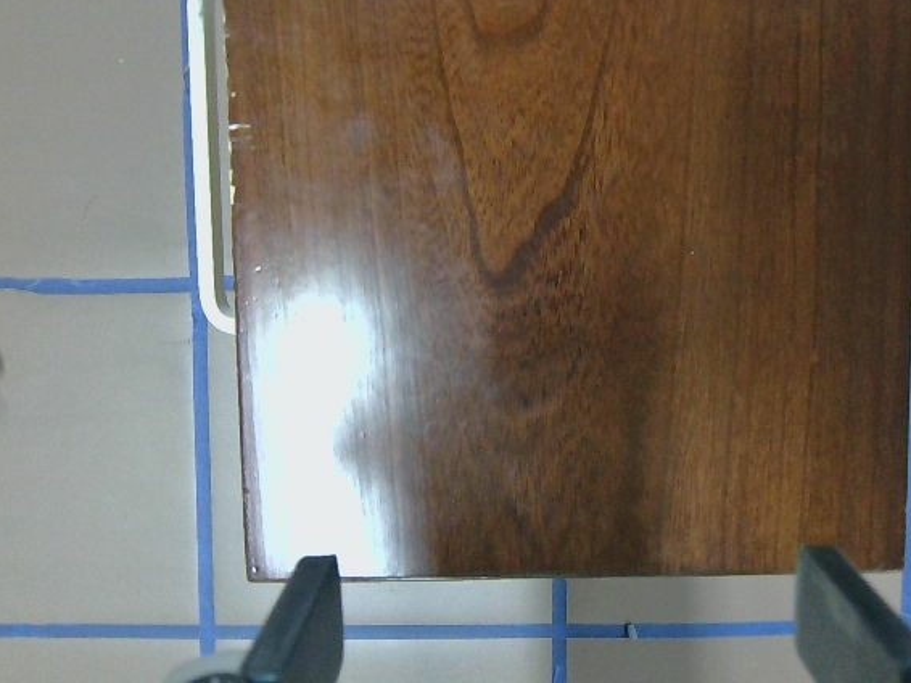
Prompt: What's the distance between the gripper's fingertips and the white handle @ 208,279, in cm?
Response: 27.5 centimetres

